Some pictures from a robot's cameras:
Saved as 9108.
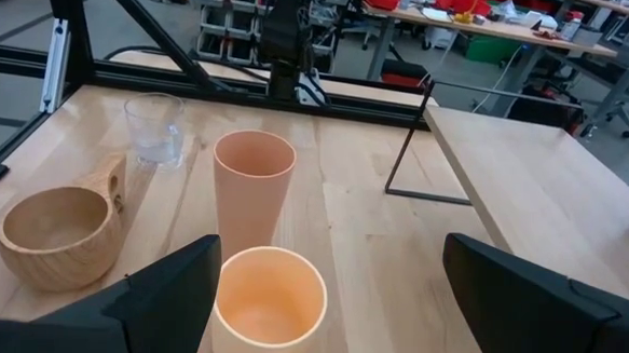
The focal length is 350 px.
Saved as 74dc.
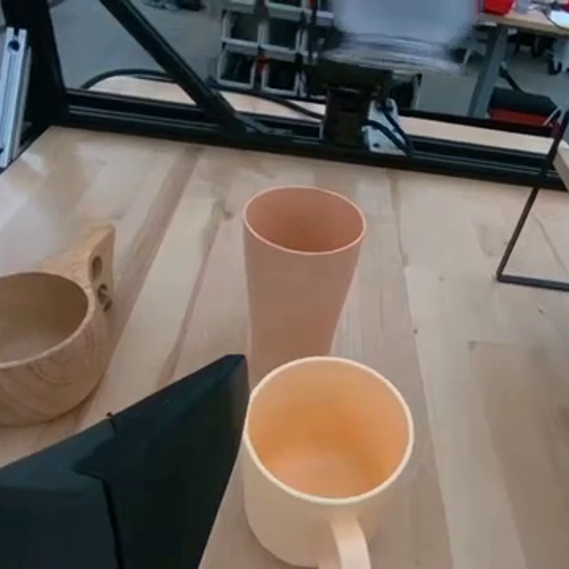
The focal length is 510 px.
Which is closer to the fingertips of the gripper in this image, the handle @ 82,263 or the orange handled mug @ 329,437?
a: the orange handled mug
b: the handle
a
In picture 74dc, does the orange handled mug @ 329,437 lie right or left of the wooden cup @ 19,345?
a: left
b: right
b
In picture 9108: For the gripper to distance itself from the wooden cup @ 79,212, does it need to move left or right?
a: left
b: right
b
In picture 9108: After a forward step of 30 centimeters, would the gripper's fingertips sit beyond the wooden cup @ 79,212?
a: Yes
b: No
a
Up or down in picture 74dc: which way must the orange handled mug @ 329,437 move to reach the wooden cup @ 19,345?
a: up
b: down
a
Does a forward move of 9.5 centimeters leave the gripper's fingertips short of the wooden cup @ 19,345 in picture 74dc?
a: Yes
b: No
a
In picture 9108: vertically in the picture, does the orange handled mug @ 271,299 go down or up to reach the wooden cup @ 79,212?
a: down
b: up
b
